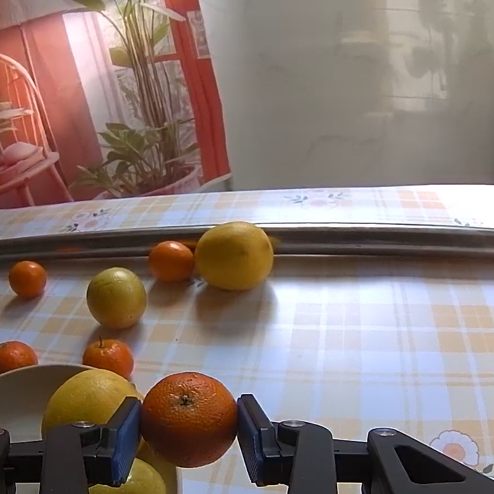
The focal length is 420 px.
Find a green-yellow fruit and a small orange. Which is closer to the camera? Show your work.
Green-yellow fruit: pixel (116, 293), depth: about 30.5 cm
Small orange: pixel (172, 263), depth: about 34.7 cm
Depths: 30.5 < 34.7
Closer to the camera: green-yellow fruit
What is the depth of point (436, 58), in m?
0.985
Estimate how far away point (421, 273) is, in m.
0.303
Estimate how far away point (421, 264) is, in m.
0.310
